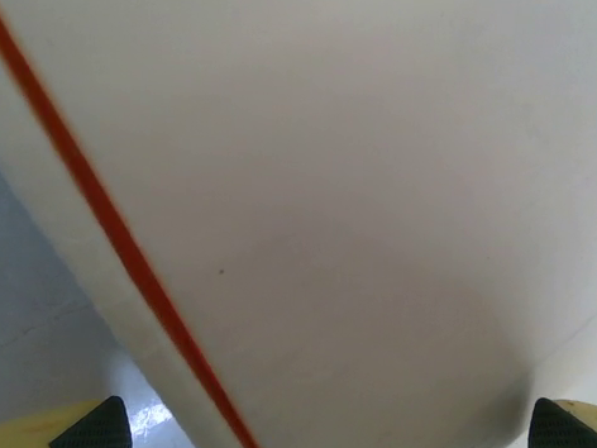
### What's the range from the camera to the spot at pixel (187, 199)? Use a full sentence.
The distance from the camera to the spot at pixel (187, 199) is 8.5 cm.

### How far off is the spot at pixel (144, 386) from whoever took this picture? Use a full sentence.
The distance between the lens and the spot at pixel (144, 386) is 10.2 cm.

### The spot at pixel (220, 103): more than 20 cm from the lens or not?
No.

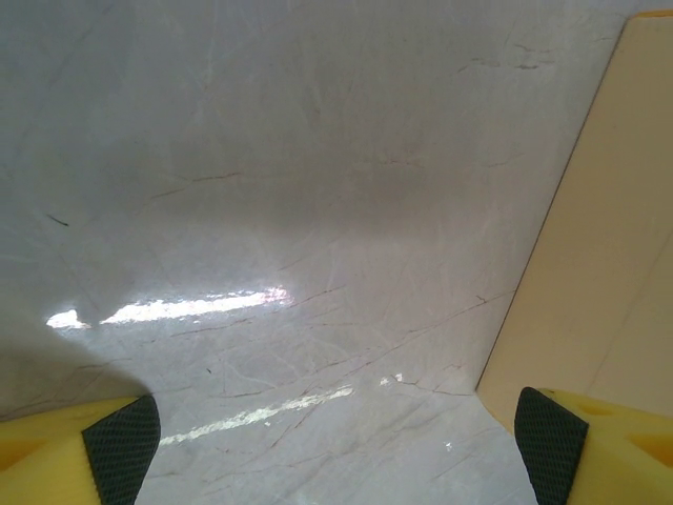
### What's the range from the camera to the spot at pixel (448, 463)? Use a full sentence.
The distance from the camera to the spot at pixel (448, 463) is 19.7 cm.

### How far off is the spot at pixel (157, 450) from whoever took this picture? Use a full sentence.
The distance between the lens and the spot at pixel (157, 450) is 9.8 cm.

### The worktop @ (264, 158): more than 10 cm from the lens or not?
No.

